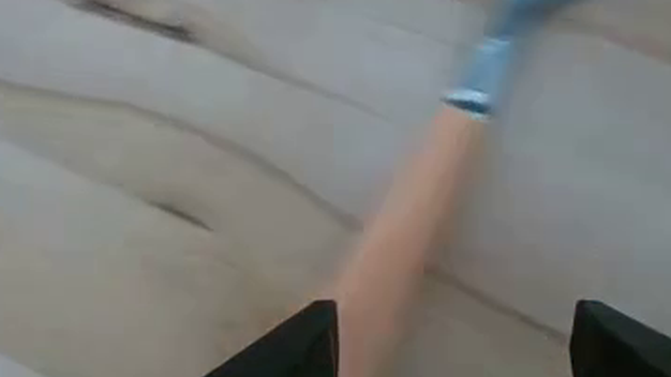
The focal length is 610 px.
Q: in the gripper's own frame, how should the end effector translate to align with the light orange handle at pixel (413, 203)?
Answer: 8 millimetres left / 14 millimetres up.
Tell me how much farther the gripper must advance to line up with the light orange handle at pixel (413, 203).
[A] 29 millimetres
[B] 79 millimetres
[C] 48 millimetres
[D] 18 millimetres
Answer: A
